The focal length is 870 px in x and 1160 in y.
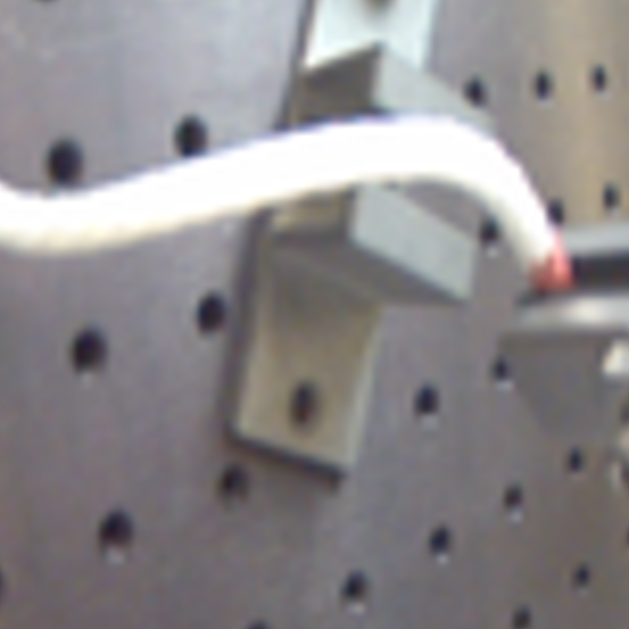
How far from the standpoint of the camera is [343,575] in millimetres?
179

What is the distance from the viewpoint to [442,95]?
15.5 centimetres

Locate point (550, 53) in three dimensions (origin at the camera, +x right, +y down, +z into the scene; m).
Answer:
(0.061, -0.051, 0.216)

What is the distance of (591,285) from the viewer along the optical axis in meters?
0.13

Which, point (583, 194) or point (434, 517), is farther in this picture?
point (583, 194)

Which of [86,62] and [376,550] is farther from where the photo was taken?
[376,550]

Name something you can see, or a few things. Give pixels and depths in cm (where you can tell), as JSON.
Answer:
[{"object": "cable", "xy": [111, 211]}, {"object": "grey clip", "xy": [384, 235], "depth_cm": 14.8}]

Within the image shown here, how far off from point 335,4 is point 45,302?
73mm

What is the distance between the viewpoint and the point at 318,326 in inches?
6.71

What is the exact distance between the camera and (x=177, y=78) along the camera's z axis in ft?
0.51

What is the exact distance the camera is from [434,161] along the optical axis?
0.12 meters

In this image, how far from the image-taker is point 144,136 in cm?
15.2

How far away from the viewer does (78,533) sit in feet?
0.48

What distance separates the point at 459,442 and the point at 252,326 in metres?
0.06

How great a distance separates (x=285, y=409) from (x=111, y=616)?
0.145 ft

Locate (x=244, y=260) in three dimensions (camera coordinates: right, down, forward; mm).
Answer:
(-13, -8, 165)

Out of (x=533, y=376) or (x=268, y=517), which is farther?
(x=268, y=517)

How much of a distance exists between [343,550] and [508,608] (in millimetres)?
55
